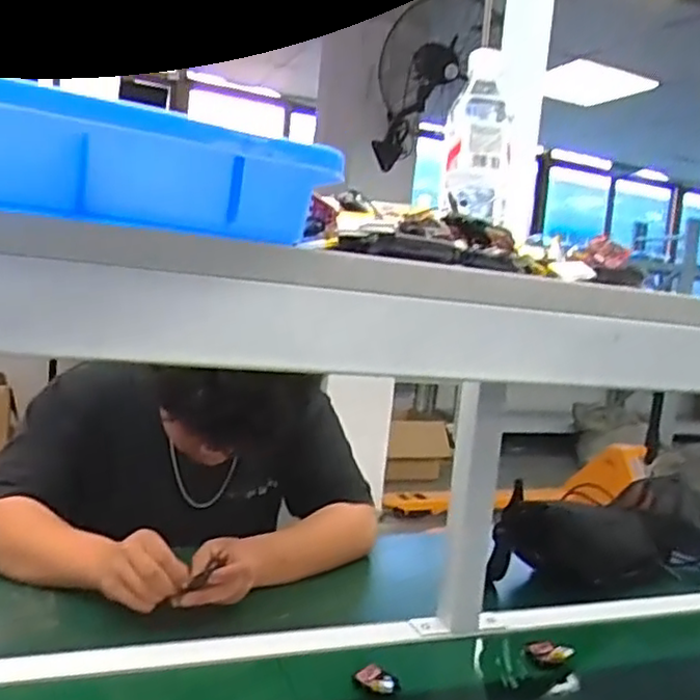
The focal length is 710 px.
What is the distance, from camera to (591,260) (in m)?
0.426

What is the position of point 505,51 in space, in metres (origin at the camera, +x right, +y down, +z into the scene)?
(0.176, -0.339, 0.805)

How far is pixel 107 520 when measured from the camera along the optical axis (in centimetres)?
97.5

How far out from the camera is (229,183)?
29.7 centimetres

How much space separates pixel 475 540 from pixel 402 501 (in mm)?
2082

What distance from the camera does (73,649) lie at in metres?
0.725

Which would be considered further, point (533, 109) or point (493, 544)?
point (493, 544)

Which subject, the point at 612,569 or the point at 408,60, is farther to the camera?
the point at 408,60

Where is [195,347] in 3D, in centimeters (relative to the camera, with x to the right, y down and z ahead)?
(-6.9, -0.1, 31.8)

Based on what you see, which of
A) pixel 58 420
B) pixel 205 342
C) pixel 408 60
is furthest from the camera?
pixel 408 60

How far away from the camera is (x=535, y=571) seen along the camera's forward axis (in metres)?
1.054

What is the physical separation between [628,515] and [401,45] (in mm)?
1881

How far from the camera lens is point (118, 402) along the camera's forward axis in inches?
36.90

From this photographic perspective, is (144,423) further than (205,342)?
Yes

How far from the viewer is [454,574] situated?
0.849 metres

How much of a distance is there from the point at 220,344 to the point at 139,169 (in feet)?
0.270

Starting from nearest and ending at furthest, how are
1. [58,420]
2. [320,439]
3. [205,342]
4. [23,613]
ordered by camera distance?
1. [205,342]
2. [23,613]
3. [58,420]
4. [320,439]

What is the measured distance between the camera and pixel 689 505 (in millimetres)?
1111

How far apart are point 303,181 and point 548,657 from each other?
0.682 metres

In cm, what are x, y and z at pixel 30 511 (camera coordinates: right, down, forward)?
(-39.8, 20.1, 88.3)

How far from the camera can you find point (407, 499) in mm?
2884

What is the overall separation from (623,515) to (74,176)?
0.960 metres

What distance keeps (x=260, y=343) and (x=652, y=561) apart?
0.918 m
